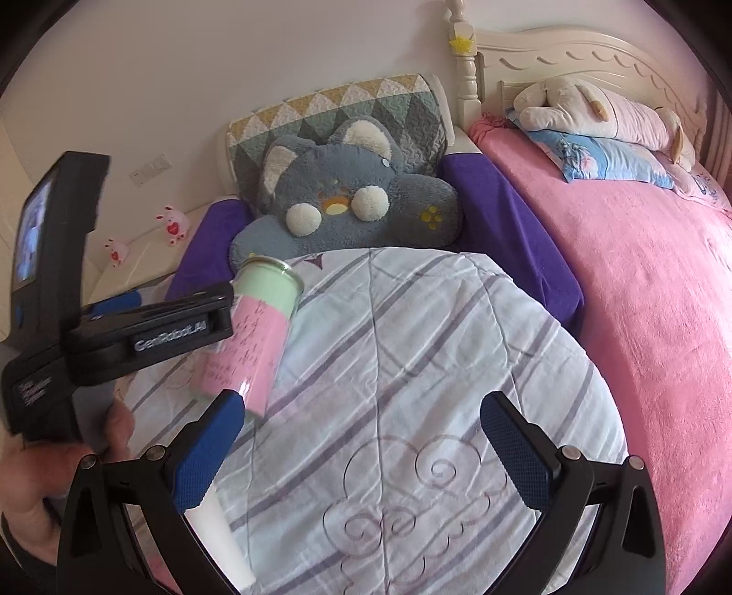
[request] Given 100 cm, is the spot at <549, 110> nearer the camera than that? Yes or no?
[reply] Yes
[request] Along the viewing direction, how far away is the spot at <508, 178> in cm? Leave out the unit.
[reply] 61.0
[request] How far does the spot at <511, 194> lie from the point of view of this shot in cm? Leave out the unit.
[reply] 52.9
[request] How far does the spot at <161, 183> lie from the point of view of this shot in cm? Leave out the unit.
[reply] 94.2
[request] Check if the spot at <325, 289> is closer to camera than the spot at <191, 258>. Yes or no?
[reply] Yes
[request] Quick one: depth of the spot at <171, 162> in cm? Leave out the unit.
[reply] 87.5
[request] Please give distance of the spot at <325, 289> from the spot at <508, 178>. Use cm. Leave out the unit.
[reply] 63.0
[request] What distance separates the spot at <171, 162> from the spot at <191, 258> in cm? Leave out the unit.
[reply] 64.6
